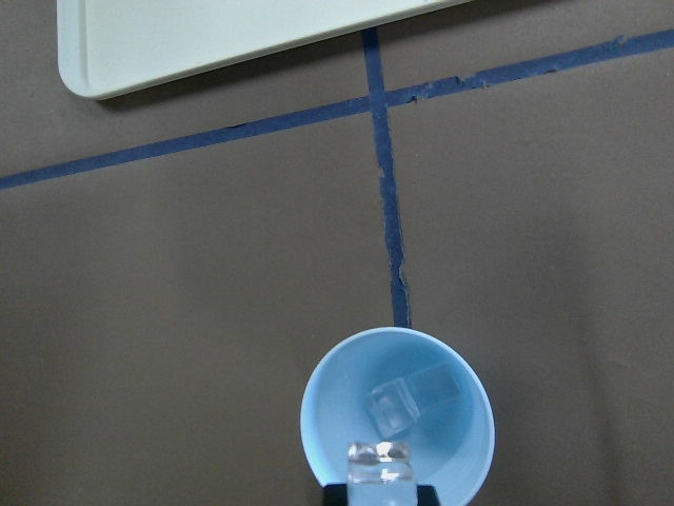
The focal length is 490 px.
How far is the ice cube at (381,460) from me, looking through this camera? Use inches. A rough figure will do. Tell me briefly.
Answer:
The distance from the camera to the ice cube at (381,460) is 6 inches.
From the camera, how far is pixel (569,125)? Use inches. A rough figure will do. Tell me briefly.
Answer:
Relative to the camera, pixel (569,125) sits at a depth of 10 inches.
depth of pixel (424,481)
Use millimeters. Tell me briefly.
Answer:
Pixel (424,481) lies at roughly 237 millimeters from the camera.
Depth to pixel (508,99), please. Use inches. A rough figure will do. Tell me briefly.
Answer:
Looking through the camera, pixel (508,99) is about 11 inches away.
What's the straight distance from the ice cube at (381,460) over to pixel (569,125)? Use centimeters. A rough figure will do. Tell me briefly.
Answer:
The estimated distance from pixel (569,125) to the ice cube at (381,460) is 20 centimeters.
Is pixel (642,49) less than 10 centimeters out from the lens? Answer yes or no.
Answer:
No.
